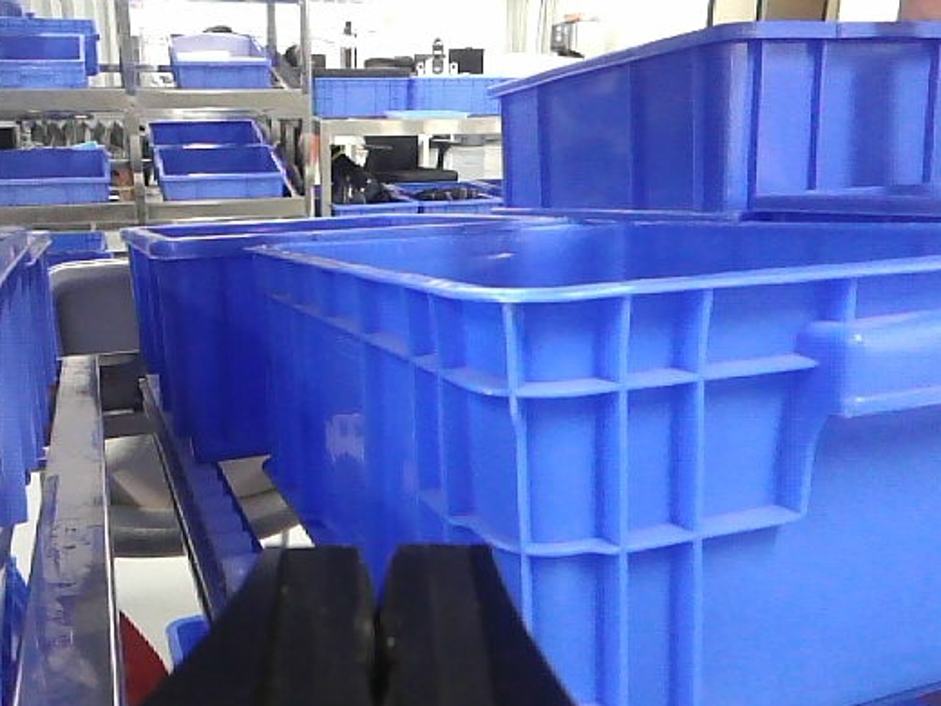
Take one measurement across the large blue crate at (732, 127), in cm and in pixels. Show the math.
Real size ≈ 15.7 cm
Edge pixels: (723, 28), (741, 210)
Size in pixels = √((741 - 723)² + (210 - 28)²) = 183 px
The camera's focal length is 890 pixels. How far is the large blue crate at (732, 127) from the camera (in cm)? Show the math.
Distance from the camera = focal length × real size / size in pixels = 890 × 15.7 / 183 = 76.4 cm
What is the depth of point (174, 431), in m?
0.663
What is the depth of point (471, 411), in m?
0.269
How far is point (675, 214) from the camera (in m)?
0.803
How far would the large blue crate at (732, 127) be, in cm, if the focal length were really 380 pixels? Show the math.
Distance from the camera = focal length × real size / size in pixels = 380 × 15.7 / 183 = 32.6 cm
